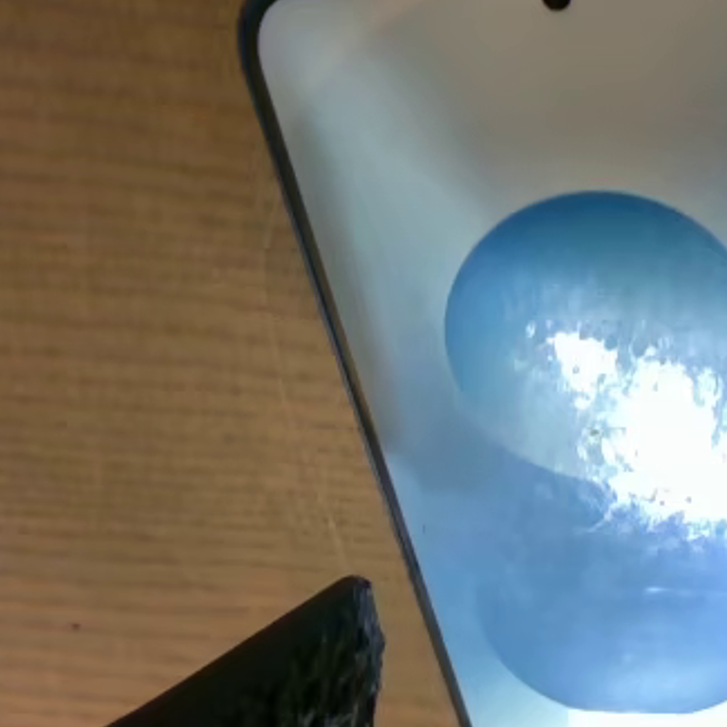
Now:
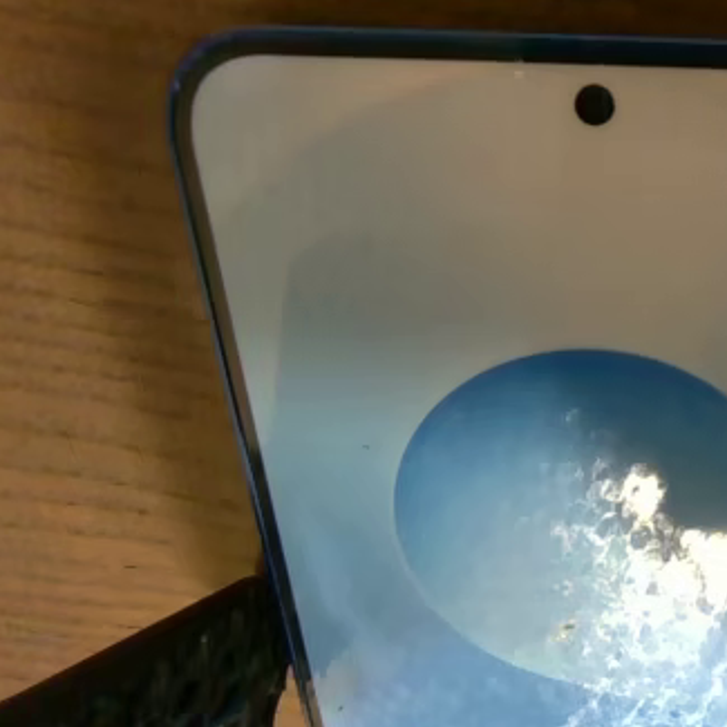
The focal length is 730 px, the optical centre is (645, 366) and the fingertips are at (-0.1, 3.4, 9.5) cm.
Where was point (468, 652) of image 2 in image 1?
[519, 466]
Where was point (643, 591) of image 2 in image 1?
[647, 393]
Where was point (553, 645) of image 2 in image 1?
[583, 450]
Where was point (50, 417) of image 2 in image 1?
[162, 316]
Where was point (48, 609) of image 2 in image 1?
[164, 479]
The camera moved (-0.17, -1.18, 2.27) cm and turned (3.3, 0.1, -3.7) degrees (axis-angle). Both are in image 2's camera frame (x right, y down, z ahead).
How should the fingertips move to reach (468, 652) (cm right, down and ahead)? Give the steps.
In image 1: (519, 466)
Lens distortion: small
Without the rotation = (519, 466) rotated by (-3.3, -0.1, 3.7) degrees = (509, 501)
Shift in y = 501 - 652 = -151 px
Pixels from centre = 501 - 366 = 135 px
Depth = (focal length · move down - pixels from centre · move ahead) / shift = (730 · (-1.18) - 135 · 2.27) / (-151) = (-861.4 - 306.45) / (-151) = -1167.85 / (-151) = 7.7 cm
Right of the camera = (x - centre x) · depth / focal length = (468 - 645) · 7.7 / 730 = -1.9 cm
Down from the camera = (y - centre y) · depth / focal length = (652 - 366) · 7.7 / 730 = 3.0 cm
From the fingertips = (right, down, depth) - fingertips = (-1.9, 3.0, 7.7) - (-0.1, 3.4, 9.5) = (-1.8, -0.4, -1.8) cm
Would the fingertips close on that exact spot? maybe
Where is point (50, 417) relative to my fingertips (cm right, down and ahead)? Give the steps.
In image 1: (162, 316)
Lens distortion: small
Without the rotation = (162, 316) rotated by (-3.3, -0.1, 3.7) degrees = (165, 327)
Shift in x = 165 - 50 = 115 px
Pixels from centre = 165 - 645 = -480 px
Depth = (focal length · move right - pixels from centre · move ahead) / shift = (730 · (-0.17) - (-480) · 2.27) / 115 = (-124.1 - (-1089.6)) / 115 = 965.5 / 115 = 8.4 cm
Right of the camera ≈ -7.0 cm
Down from the camera ≈ 0.6 cm
From the fingertips = (right, down, depth) - fingertips = (-7.0, 0.6, 8.4) - (-0.1, 3.4, 9.5) = (-6.9, -2.8, -1.1) cm
Would the fingertips close on that exact spot? no
